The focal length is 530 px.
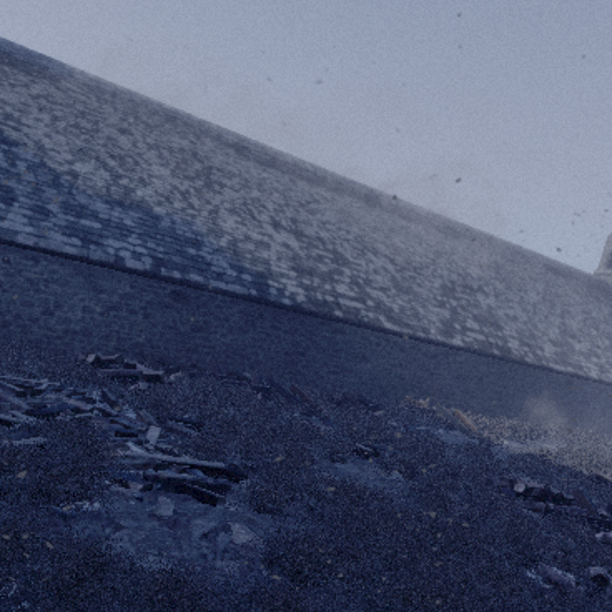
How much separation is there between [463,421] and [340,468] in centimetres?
967

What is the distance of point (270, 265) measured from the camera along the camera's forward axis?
17548 millimetres

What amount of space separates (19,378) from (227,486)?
18.3 ft

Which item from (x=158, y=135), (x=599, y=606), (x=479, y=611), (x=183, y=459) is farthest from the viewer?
(x=158, y=135)

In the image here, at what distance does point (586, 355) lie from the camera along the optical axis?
26.8 meters

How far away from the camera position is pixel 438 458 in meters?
11.0

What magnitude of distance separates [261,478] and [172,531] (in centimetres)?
213

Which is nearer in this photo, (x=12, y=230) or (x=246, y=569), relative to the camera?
(x=246, y=569)

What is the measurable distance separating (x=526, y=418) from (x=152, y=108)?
19.8 m

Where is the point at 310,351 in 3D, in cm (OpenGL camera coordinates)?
(7, -157, -1750)

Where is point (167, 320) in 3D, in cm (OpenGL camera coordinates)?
(-398, -44, -1487)

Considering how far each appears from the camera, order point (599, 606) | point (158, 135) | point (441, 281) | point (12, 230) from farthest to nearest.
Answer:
point (441, 281), point (158, 135), point (12, 230), point (599, 606)

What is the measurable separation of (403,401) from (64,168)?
13.3 m

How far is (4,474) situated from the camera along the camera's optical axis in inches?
203

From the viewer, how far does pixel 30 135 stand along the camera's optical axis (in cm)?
1532

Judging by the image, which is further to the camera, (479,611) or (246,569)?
(246,569)

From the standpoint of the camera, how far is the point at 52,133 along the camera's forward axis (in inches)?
626

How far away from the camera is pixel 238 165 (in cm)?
2102

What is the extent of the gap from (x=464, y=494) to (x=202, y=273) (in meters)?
9.40

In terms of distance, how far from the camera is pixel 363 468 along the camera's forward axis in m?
9.94

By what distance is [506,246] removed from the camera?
30.9m

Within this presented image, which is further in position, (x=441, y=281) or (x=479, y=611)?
(x=441, y=281)

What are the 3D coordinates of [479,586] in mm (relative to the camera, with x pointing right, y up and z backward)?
(1702, -2772, -5096)
